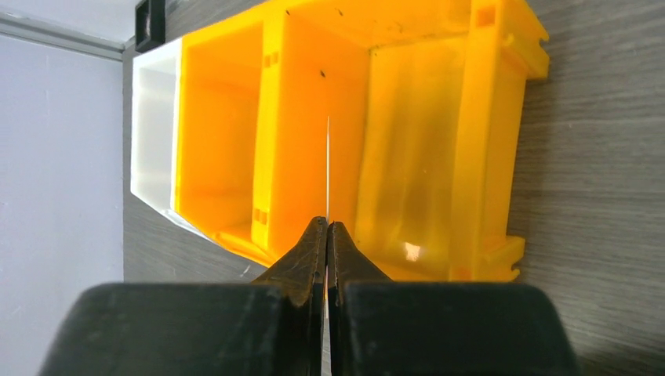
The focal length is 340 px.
Which has the lower depth value, point (437, 271) or point (605, 74)? Answer: Point (605, 74)
Which is the far one, point (298, 23) or point (583, 250)? Answer: Point (298, 23)
I want to know how far point (392, 258) is from the camera. Give it in inches. Roughly is fine. Answer: Roughly 9 inches
Estimate how far from the lens point (78, 227) is. Give it in inches. Roughly is fine. Answer: Roughly 26 inches
